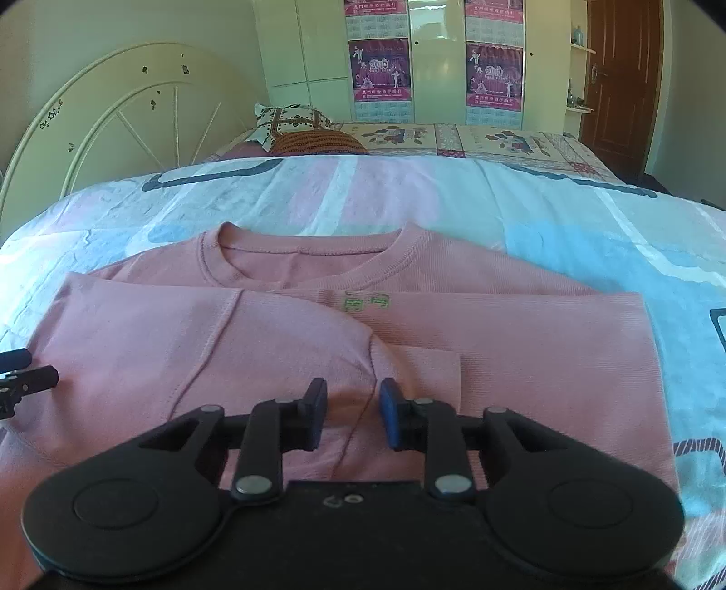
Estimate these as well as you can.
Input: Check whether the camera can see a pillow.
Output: Yes.
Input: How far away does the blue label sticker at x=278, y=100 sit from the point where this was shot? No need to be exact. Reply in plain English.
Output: I'd need a view that shows the blue label sticker, and this one doesn't.
